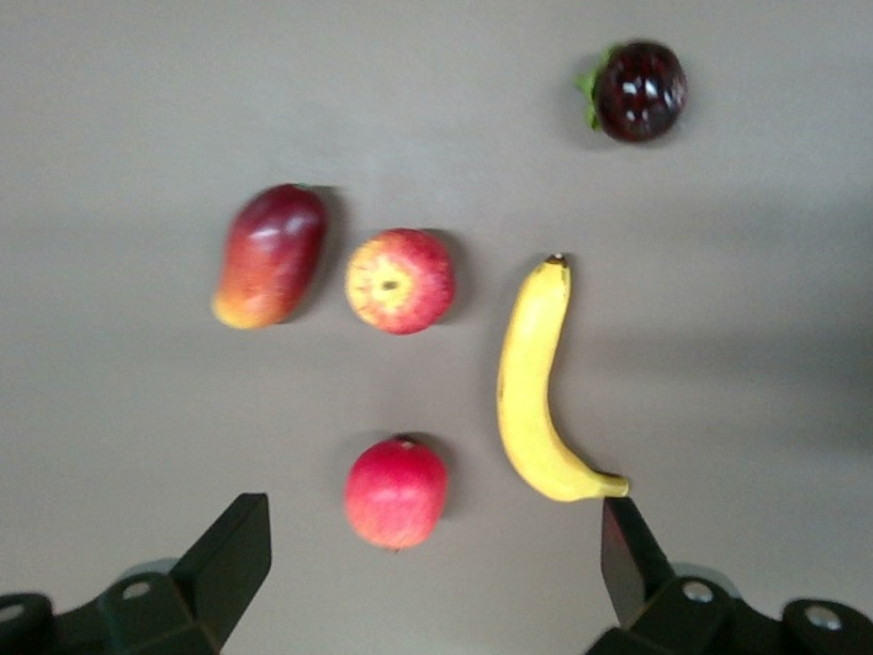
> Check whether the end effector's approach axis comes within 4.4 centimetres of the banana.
Nope
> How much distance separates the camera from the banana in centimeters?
Roughly 41.1 centimetres from the viewpoint.
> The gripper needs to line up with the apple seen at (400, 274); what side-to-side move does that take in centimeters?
About 3.7 centimetres left, I think.
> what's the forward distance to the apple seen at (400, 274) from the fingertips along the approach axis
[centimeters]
Approximately 21.5 centimetres.
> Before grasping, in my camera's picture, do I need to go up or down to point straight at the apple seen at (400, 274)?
Move up in the image.
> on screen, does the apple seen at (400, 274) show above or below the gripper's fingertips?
The apple seen at (400, 274) appears above the gripper's fingertips in the image.
